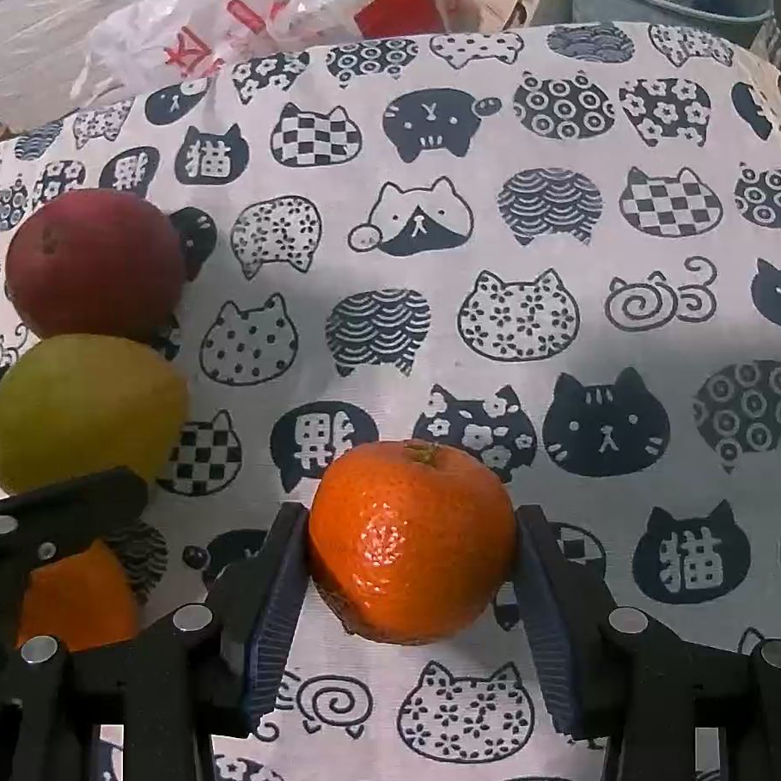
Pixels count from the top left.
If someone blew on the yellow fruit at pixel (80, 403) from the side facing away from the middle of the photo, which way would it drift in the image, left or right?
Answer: right
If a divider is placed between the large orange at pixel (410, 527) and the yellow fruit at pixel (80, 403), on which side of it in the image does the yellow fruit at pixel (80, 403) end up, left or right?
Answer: left
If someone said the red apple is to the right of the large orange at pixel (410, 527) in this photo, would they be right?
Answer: no
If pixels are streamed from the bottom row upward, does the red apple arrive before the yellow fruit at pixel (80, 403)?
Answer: no
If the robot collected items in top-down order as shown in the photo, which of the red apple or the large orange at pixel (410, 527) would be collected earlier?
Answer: the red apple
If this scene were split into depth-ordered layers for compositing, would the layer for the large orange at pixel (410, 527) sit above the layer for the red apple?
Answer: yes
